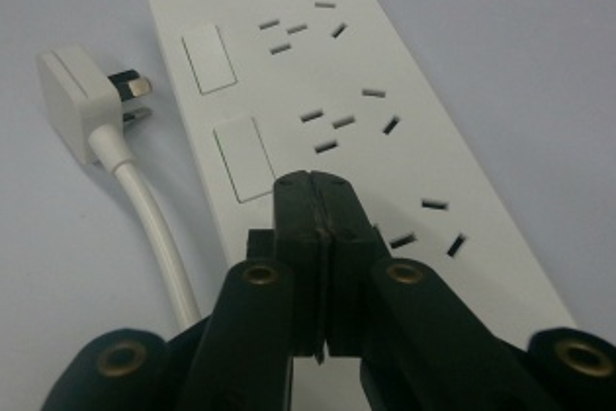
From the image, the width of the switch is estimated at 14 millimeters.
The switch appears at a camera distance of 142 millimeters.
As the crow flies, the strip at pixel (x=347, y=94) to the switch at pixel (x=241, y=157) is 43 millimeters.
